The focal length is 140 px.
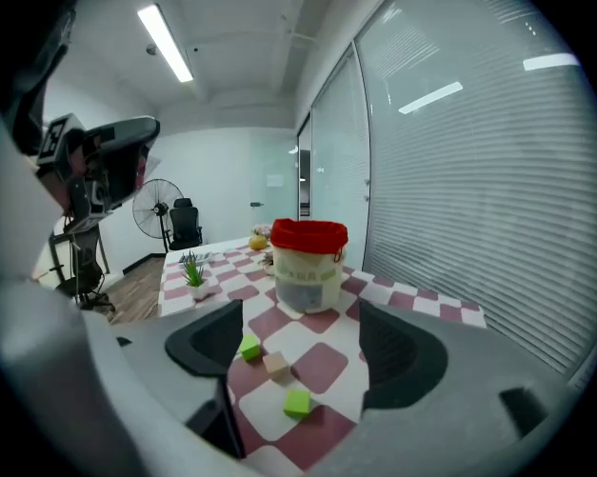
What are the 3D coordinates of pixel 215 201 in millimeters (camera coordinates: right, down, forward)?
(-1518, -672, 2352)

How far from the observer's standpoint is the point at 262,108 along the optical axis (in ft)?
6.89

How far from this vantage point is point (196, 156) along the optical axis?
2083 mm

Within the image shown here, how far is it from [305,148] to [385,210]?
239.0cm

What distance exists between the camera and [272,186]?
246.9 centimetres

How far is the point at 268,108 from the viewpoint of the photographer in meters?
2.13

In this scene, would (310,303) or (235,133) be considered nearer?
(310,303)

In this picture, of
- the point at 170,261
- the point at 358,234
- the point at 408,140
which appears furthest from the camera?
the point at 358,234

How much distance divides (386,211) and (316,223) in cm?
49.9

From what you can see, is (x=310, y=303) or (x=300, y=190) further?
(x=300, y=190)

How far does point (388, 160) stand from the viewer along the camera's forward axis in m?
0.60

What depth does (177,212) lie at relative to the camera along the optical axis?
212.4 cm

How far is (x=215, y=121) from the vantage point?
199.0cm

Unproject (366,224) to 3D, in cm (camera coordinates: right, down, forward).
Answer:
(41.7, -8.6, 83.1)

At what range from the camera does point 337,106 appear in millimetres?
943

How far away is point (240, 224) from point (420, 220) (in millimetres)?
2597

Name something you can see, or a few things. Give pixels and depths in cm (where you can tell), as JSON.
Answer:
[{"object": "red-rimmed white container", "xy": [302, 270], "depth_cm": 27.7}, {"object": "lime block", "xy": [298, 402]}]

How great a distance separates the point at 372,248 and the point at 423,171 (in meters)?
0.49
